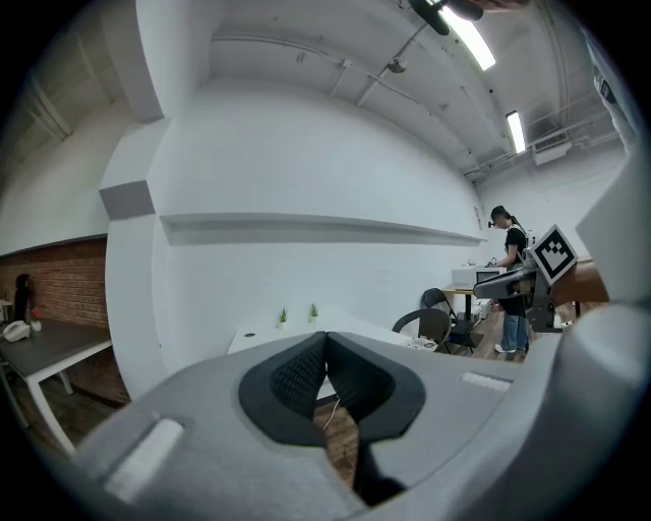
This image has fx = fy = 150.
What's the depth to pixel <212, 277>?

Approximately 86 cm

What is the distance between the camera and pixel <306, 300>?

Approximately 108 cm

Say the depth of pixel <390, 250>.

Approximately 146 cm

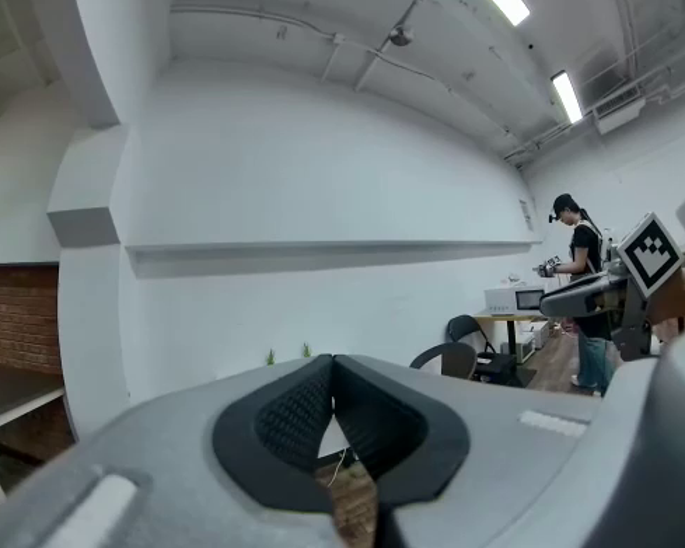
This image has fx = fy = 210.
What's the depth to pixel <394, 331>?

Approximately 159 cm

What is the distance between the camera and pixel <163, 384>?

Approximately 90 cm

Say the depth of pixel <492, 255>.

Approximately 244 cm

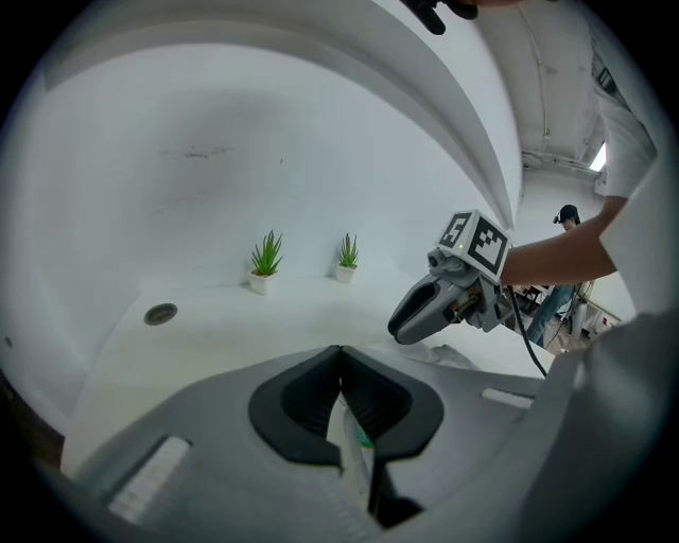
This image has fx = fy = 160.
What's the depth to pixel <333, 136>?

Approximately 33 cm

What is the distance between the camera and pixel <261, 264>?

Approximately 32 cm

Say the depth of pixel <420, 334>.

Approximately 18 cm

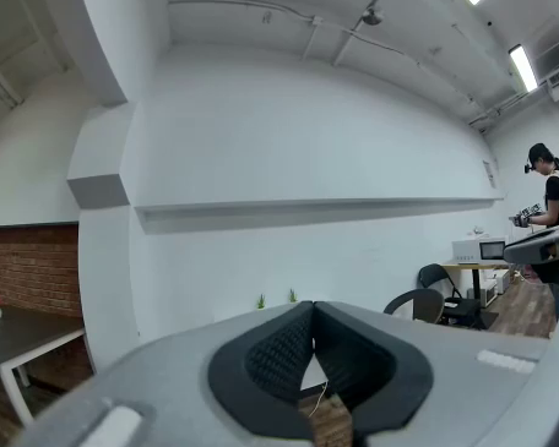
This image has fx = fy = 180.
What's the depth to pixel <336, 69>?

Approximately 162 cm

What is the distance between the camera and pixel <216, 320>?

Approximately 117 cm

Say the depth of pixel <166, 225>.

Approximately 122 cm

